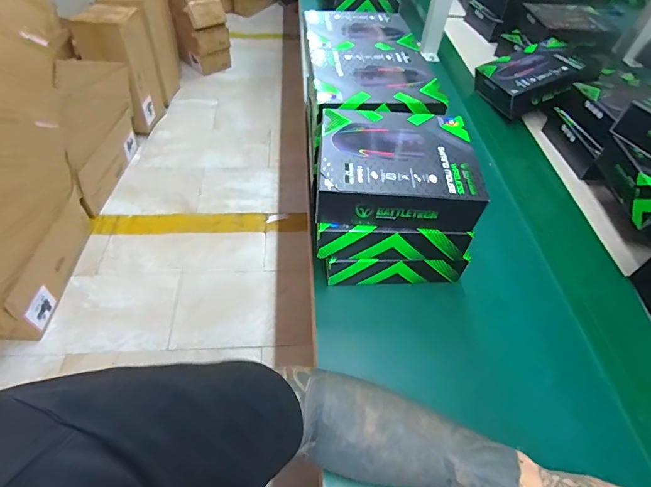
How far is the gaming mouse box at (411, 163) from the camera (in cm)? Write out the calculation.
Edge pixels: (315, 192), (487, 192)
Real size ≈ 21.4 cm
Size in the image = 487 - 315 = 172 px
Focal length ≈ 380 px
Depth = focal length × real size / size in the image = 380 × 21.4 / 172 = 47.3 cm
